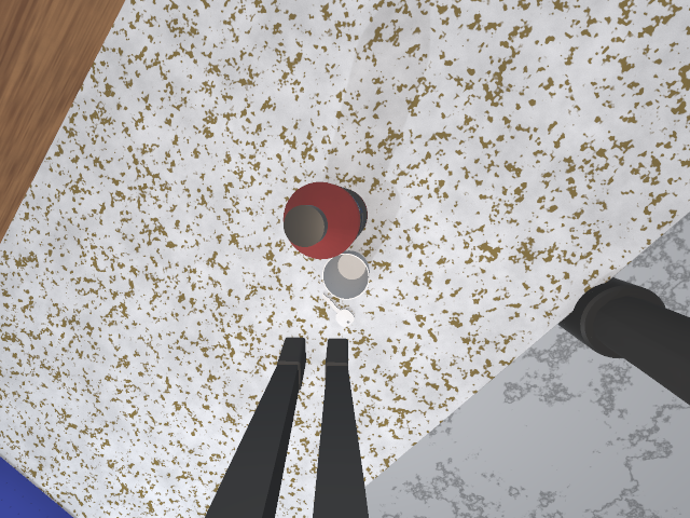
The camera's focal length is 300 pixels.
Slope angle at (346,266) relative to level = 0°
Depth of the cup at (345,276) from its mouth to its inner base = 6 cm
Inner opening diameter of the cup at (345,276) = 5 cm
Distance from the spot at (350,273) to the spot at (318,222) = 19 cm
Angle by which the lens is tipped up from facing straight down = 13°
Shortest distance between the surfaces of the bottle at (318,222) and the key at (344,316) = 7 cm
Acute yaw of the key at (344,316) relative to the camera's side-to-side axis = 47°
